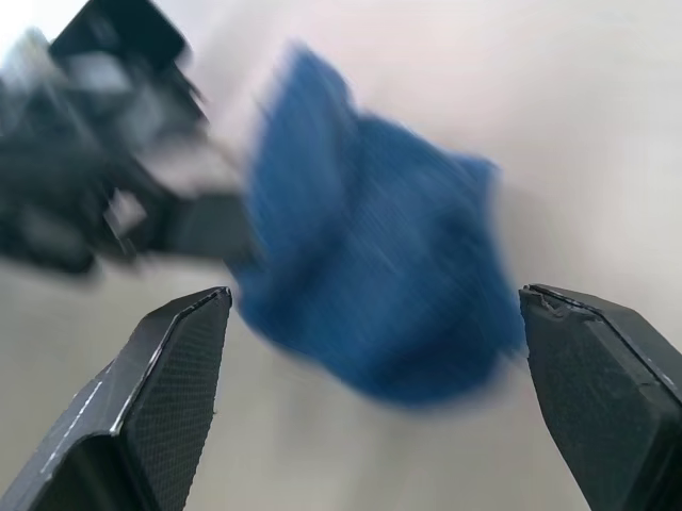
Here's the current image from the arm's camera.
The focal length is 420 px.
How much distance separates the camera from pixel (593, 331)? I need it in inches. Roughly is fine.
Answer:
3
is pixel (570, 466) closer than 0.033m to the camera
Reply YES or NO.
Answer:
NO
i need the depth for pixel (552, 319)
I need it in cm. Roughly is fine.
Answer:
8
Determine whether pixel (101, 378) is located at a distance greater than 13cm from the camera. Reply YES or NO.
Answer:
NO
